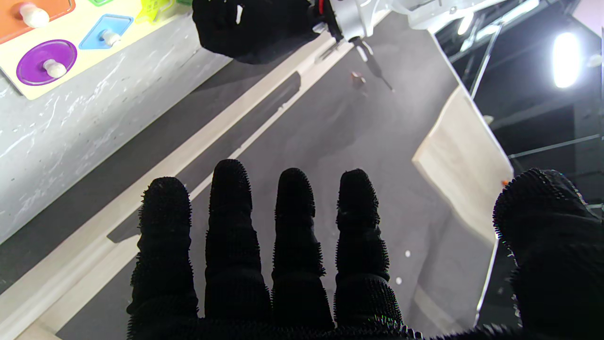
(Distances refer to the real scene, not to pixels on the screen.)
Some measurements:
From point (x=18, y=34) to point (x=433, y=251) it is 106.6 centimetres.
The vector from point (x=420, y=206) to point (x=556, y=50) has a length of 402.3 centimetres.
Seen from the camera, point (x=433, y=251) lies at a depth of 91.0 centimetres.
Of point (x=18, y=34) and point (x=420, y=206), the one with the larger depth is point (x=420, y=206).
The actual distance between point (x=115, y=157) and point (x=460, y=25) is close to 554.1 centimetres.
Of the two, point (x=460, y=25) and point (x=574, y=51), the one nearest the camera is point (x=574, y=51).
